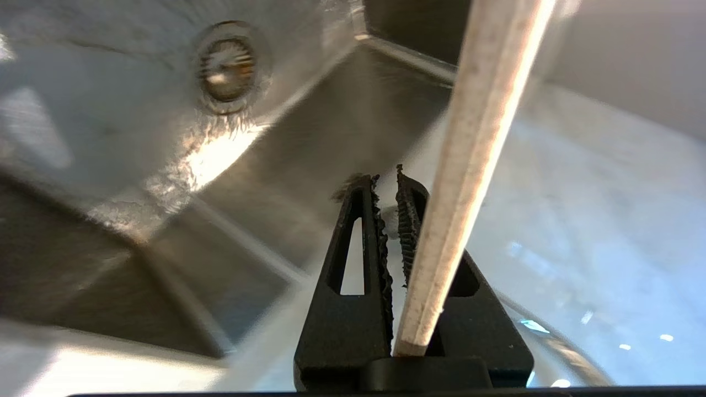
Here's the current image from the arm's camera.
Comparing point <51, 194> with point <653, 355>, the nearer to the camera is point <51, 194>.
The camera's distance to point <330, 188> comes out to 0.482 meters.
Relative to the camera, point <112, 259> sits at a depth of 0.410 meters.
